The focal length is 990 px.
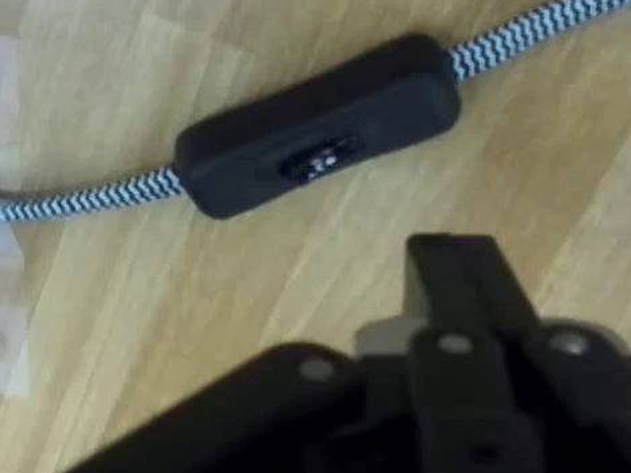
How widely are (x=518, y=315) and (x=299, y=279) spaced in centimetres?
8.8

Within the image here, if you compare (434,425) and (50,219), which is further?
(50,219)

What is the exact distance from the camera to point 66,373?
23.4 cm

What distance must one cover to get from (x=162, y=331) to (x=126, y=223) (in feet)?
0.092

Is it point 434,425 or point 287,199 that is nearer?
point 434,425

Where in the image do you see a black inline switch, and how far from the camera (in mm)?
[319,127], 187 mm

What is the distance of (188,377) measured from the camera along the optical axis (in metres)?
0.234

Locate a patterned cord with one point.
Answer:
[589,7]

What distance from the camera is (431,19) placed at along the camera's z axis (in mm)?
197

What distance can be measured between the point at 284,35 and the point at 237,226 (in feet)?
0.144

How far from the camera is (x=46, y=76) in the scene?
204mm

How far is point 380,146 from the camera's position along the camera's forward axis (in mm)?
191

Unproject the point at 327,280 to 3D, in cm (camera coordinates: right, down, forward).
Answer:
(0.3, 1.0, 22.2)

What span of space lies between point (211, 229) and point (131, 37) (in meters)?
0.045

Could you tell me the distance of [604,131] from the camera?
0.677 ft

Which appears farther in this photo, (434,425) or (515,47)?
(515,47)

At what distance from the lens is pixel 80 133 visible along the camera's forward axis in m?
0.209

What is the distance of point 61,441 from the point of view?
242 mm

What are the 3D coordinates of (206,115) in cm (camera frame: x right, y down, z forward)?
(-2.3, -2.5, 20.7)
